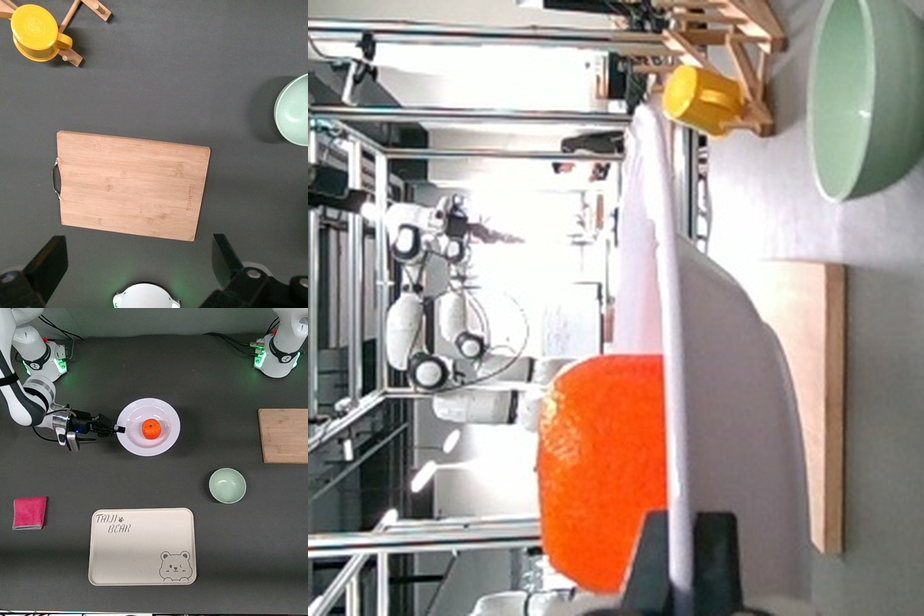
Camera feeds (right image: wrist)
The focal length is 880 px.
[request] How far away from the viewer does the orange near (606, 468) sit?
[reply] 21.3 centimeters
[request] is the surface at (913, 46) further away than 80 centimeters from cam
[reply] Nope
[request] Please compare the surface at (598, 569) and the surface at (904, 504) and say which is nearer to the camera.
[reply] The surface at (598, 569)
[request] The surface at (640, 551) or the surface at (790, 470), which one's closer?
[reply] The surface at (640, 551)
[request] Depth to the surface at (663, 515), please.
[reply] 16.2 centimeters
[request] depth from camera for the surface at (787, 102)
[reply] 86.8 centimeters
